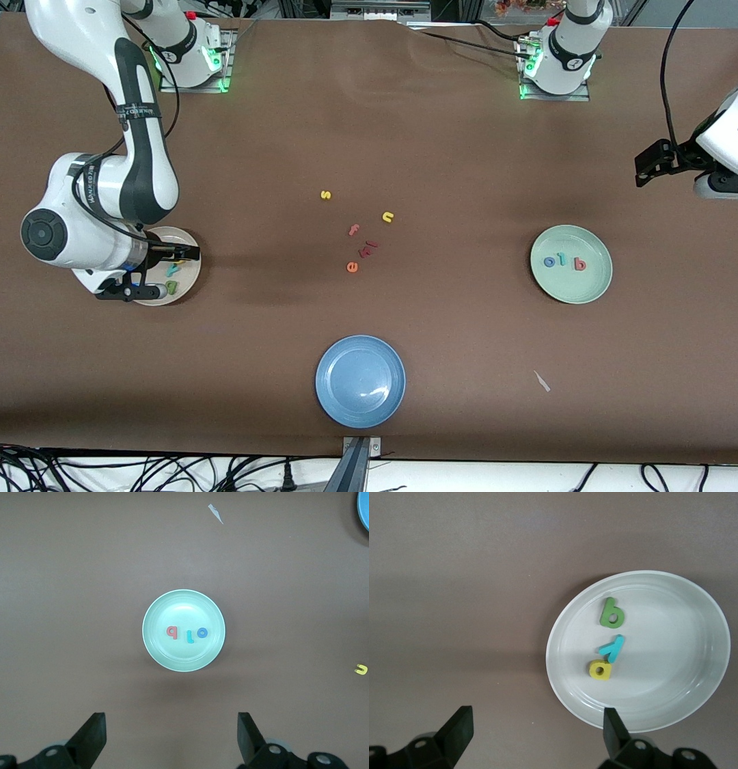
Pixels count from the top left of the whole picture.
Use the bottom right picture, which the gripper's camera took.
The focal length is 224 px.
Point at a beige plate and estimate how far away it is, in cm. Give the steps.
Position in the image: (692, 700)
Edges: (548, 638), (727, 664)
Apparent size = √((727 - 548)² + (664 - 638)²) = 181 px
True size ≈ 19.6 cm
Distance from the camera = focal length · true size / apparent size = 224 · 19.6 / 181 = 24.3 cm
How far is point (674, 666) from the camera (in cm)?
26.6
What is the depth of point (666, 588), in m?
0.229
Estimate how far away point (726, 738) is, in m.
0.299
